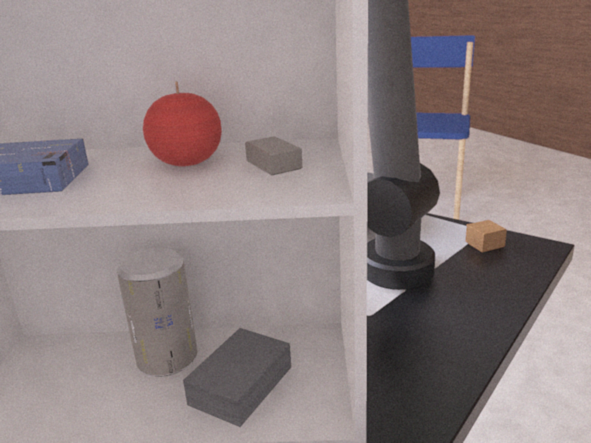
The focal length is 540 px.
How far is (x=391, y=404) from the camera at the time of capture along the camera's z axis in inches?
20.58

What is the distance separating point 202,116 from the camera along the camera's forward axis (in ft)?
1.478

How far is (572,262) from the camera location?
2264 mm

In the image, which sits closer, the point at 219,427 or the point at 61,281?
the point at 219,427

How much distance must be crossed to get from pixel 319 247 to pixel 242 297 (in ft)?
0.356

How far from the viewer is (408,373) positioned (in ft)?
1.842

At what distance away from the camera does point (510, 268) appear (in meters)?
0.750

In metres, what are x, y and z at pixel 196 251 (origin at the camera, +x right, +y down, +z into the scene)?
(-0.110, 0.033, 0.597)

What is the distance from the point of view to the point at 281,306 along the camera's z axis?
625 mm

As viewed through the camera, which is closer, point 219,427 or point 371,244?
point 219,427

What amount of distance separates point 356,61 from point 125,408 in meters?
0.393

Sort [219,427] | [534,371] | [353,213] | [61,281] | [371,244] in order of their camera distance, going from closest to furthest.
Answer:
[353,213] < [219,427] < [61,281] < [371,244] < [534,371]

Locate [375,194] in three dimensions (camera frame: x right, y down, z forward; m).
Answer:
(0.101, -0.034, 0.678)

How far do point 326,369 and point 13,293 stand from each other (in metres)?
0.370

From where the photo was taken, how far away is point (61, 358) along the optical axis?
23.61 inches

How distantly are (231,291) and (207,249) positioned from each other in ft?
0.195

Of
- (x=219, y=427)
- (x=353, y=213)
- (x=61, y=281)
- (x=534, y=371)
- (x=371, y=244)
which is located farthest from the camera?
(x=534, y=371)

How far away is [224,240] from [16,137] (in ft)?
0.770

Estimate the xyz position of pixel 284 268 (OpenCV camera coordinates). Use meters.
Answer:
(-0.013, 0.053, 0.605)

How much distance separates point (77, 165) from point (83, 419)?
242mm

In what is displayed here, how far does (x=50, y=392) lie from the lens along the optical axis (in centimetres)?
54.9

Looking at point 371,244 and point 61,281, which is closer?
point 61,281

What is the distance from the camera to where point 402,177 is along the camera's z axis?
0.668 metres
